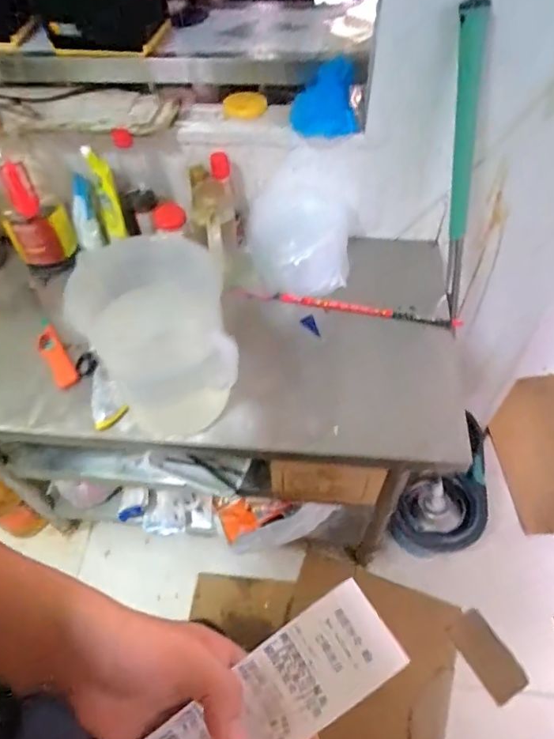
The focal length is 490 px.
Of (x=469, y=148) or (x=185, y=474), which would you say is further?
(x=185, y=474)

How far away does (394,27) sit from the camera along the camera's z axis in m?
0.74

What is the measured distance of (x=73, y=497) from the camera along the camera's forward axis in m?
1.31

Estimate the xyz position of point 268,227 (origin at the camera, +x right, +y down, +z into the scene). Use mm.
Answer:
(-17, -277, 965)

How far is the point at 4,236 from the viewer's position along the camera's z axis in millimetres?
941

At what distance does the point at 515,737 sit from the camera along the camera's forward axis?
46.92 inches

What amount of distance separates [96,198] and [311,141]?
0.43m

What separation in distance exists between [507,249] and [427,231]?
0.561 ft

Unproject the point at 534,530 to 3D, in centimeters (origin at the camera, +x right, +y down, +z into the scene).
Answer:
(74.8, 46.8, 144.4)

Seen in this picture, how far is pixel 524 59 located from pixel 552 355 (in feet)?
4.27

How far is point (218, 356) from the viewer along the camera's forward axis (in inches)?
25.07

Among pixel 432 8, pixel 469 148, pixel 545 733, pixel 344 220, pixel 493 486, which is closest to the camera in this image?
pixel 432 8

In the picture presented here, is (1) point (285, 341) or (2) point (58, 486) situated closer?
(1) point (285, 341)

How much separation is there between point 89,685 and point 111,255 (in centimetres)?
53.3

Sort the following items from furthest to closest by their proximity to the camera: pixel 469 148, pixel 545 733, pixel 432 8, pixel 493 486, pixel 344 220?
pixel 493 486 > pixel 545 733 > pixel 344 220 > pixel 469 148 > pixel 432 8

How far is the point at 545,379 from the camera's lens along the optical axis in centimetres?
169.8

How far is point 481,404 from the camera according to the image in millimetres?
1479

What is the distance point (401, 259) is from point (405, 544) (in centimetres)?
77.1

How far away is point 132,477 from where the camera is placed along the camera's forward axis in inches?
43.32

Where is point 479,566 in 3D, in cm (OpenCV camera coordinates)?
(58.8, 57.2, 144.4)

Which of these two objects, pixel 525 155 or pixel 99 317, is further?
pixel 525 155

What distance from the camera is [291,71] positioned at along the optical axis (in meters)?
0.93

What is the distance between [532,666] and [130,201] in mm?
1453
